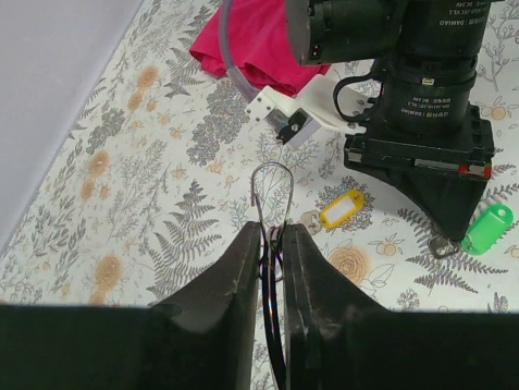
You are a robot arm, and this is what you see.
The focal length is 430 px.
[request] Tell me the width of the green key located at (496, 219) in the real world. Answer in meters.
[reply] ~0.021 m
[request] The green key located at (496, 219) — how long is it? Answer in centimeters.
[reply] ~4.8 cm
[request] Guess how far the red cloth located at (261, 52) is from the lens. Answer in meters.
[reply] ~0.486 m
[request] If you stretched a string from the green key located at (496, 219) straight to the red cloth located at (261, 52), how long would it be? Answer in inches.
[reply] ~11.9 in
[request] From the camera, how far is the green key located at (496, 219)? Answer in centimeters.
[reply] ~34.1 cm
